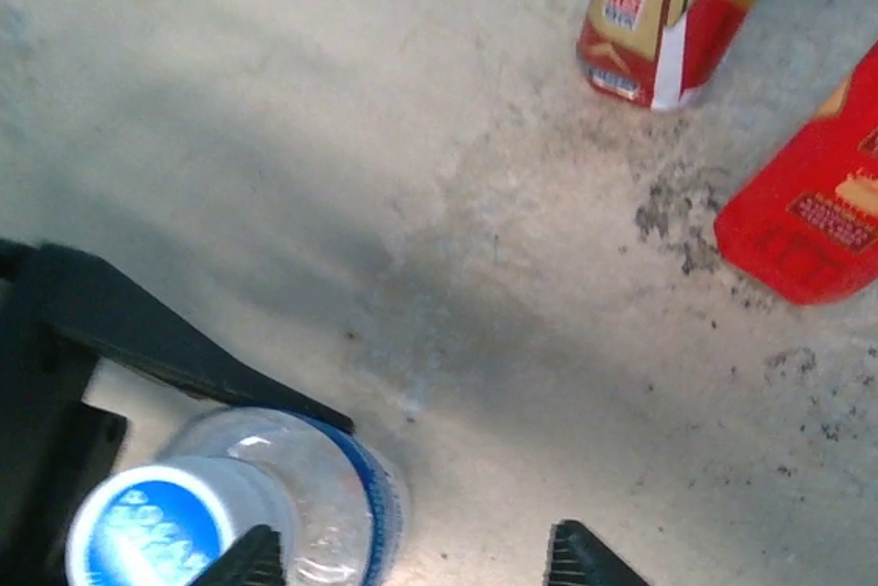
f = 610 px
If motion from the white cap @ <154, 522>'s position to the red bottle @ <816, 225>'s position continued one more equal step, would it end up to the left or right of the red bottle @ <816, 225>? right
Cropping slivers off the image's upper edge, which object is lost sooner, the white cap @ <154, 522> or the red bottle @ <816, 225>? the red bottle
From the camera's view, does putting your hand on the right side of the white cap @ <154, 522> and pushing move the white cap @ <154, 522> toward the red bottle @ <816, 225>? no
